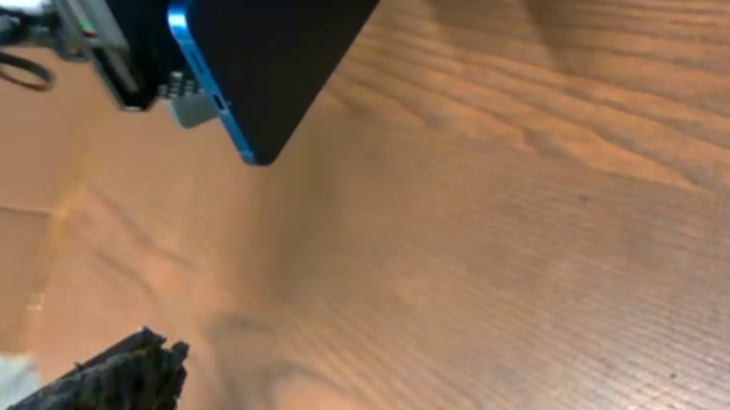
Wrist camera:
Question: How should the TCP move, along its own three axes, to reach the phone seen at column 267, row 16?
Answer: 6.5 cm to the left / 2.9 cm up / 14.6 cm forward

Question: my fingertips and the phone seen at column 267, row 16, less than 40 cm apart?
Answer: yes

